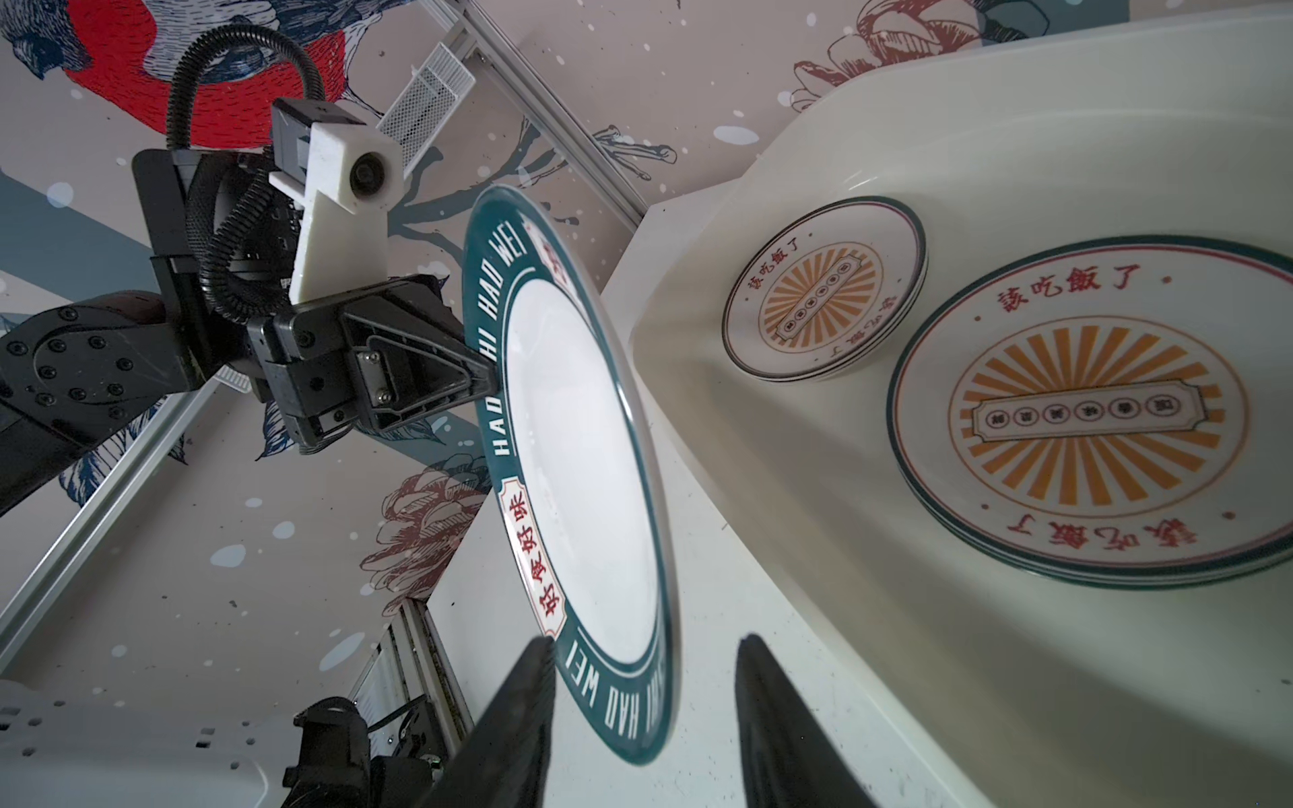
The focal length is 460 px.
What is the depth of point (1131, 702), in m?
0.193
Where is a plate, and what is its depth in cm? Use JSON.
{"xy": [1093, 385], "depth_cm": 23.9}
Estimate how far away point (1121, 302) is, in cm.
24.8
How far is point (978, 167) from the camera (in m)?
0.355
